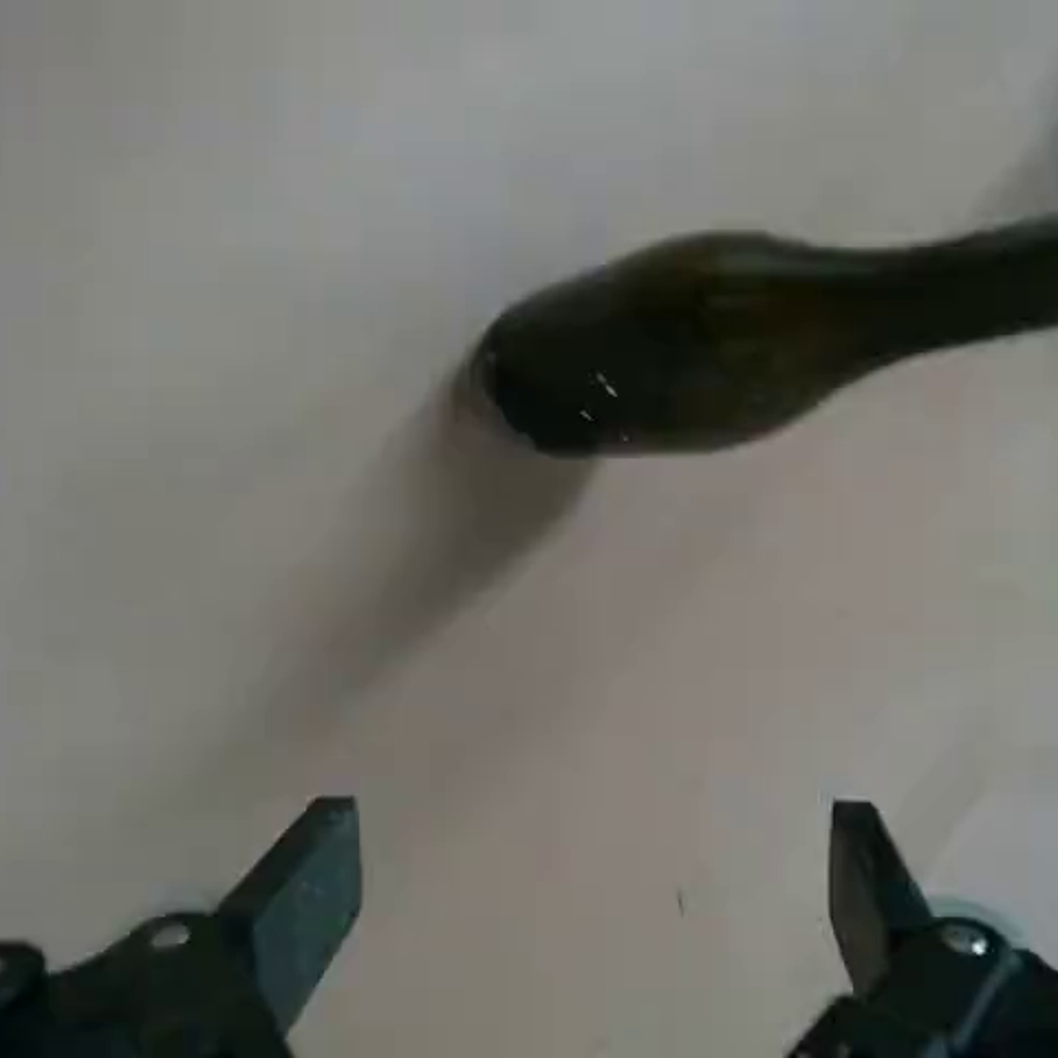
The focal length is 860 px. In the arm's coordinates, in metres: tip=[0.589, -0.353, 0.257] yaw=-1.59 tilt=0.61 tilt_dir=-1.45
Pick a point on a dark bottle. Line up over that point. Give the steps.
Dark bottle: at (697, 342)
Spot straight below the gripper: (296, 636)
Offset right in the image ≈ 0.108 m
Offset up in the image ≈ 0.115 m
Image right, in the arm's axes = (cos(yaw), sin(yaw)) = (cos(-1.59), sin(-1.59)) = (-0.019, -1.000)
Image up, in the arm's axes = (-sin(yaw), cos(yaw)) = (1.000, -0.019)
Move = offset right × image right + offset up × image up = 0.108 × (-0.019, -1.000) + 0.115 × (1.000, -0.019) = (0.113, -0.110) m
Goal = tip + move = (0.589, -0.353) + (0.113, -0.110) = (0.702, -0.463) m
Length of the move = √(0.113² + (-0.110)²) = 0.158 m
Lined up to begin with (within 0.02 m)? 0.158 ≥ 0.02, so no
